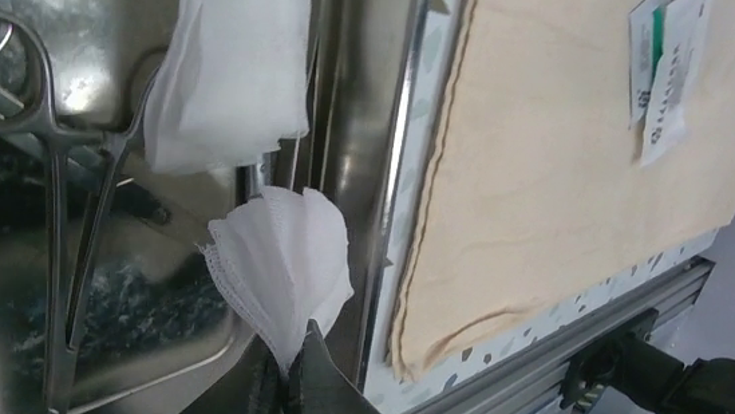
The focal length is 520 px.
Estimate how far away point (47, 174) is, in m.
0.14
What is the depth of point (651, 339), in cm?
69.8
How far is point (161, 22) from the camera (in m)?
0.14
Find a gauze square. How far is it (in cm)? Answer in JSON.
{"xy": [279, 260], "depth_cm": 11.5}
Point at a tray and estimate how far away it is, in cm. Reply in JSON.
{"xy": [154, 314], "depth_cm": 18.5}
